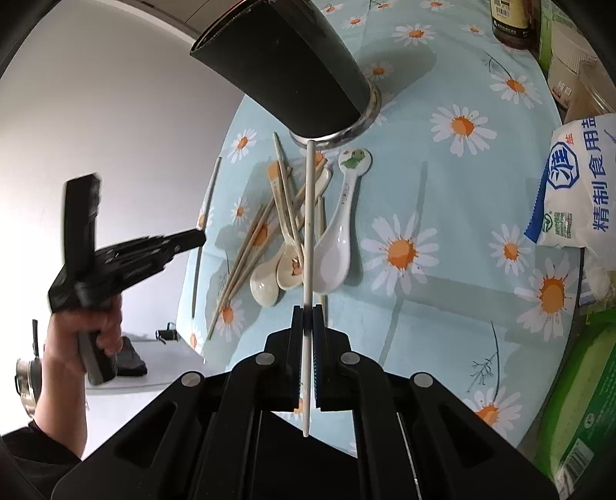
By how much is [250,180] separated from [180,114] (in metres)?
1.319

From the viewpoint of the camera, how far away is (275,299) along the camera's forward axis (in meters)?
0.229

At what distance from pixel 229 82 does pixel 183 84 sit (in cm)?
37.2

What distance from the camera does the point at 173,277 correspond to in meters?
1.314

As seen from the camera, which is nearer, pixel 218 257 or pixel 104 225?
pixel 218 257

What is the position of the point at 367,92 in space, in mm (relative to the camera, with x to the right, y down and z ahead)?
(63, -166, 194)

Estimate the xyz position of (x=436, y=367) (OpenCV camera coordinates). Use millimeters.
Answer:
(99, 84, 144)

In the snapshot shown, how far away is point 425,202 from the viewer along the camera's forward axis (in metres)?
0.170

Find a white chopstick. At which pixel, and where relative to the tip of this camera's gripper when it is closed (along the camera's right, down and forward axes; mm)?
(308, 215), offset (0, -57, -8)

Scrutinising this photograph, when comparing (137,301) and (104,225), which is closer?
(104,225)

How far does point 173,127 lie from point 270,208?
1.337m

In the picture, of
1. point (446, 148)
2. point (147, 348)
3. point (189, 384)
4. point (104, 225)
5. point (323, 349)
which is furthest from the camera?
point (147, 348)

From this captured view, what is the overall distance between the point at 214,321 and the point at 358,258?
205 millimetres

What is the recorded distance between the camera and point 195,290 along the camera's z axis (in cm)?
32.2

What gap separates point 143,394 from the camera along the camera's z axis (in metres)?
0.762

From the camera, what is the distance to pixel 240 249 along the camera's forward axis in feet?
0.896

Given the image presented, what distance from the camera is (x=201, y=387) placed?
0.062 metres

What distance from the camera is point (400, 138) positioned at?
188 mm
